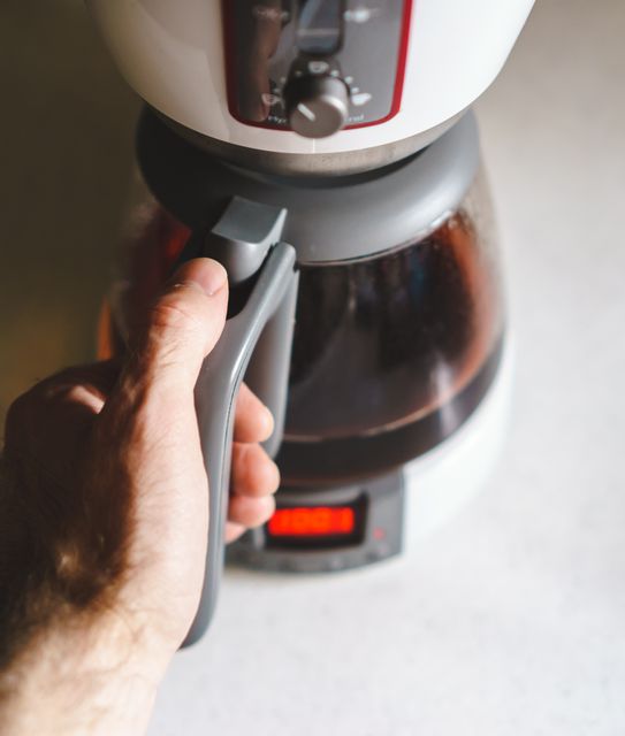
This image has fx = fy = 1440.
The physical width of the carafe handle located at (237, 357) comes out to 1 in.
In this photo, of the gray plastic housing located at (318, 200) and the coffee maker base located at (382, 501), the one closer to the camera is the gray plastic housing.
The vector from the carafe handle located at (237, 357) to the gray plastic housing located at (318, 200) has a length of 3 in.
